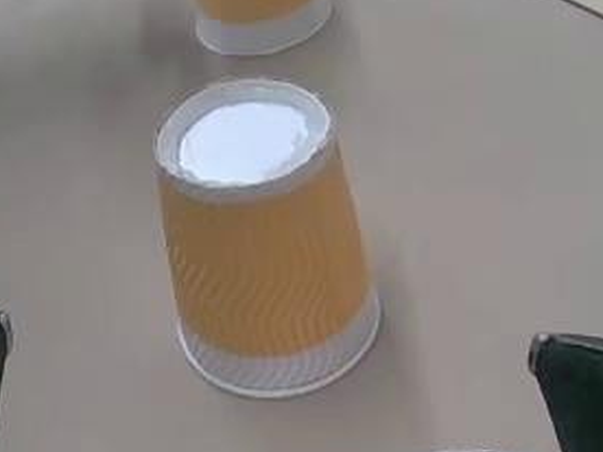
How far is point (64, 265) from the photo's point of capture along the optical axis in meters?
0.341

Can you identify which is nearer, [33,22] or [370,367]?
[370,367]

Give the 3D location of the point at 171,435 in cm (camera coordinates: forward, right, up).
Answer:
(27.8, -4.2, -6.9)

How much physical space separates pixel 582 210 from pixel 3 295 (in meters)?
0.223

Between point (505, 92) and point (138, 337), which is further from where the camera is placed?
point (505, 92)

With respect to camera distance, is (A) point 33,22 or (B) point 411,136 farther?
(A) point 33,22

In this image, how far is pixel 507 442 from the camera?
0.266 metres

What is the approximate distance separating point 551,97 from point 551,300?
0.116 meters

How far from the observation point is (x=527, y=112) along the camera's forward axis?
1.246 ft

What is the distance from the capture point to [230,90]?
270 mm

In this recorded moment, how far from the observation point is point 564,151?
0.359 m

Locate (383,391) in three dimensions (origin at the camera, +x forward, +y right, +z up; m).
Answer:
(0.284, 0.026, -0.054)

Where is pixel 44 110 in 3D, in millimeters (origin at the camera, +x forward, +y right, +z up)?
(423, -126, 57)

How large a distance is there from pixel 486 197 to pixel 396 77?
0.091 meters

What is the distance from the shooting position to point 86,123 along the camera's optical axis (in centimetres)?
41.1

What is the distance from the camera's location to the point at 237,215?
24.1 cm

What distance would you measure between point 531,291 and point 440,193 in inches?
2.36

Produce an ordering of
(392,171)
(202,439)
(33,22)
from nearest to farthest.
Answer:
(202,439) < (392,171) < (33,22)

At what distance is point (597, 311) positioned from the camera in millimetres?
298

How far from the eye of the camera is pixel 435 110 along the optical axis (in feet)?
1.276

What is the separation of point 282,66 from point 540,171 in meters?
0.139

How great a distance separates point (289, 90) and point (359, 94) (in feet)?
0.462

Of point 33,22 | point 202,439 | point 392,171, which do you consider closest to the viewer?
point 202,439
